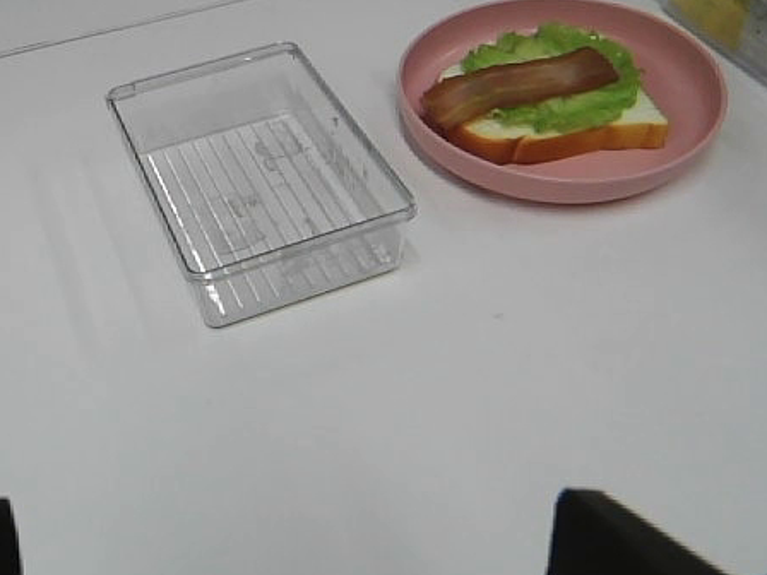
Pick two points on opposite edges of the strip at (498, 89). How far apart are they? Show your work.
True size ~ 12.5 cm
Edges: (425, 111), (606, 58)
Size in the image = sqrt((606 - 425)**2 + (111 - 58)**2) = 189 px
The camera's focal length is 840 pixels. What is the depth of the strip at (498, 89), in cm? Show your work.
Distance from the camera = focal length * true size / size in the image = 840 * 12.5 / 189 = 55.6 cm
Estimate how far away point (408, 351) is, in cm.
45.9
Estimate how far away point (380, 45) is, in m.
0.658
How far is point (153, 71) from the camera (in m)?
0.650
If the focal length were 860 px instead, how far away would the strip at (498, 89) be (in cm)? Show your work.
Distance from the camera = focal length * true size / size in the image = 860 * 12.5 / 189 = 56.9 cm
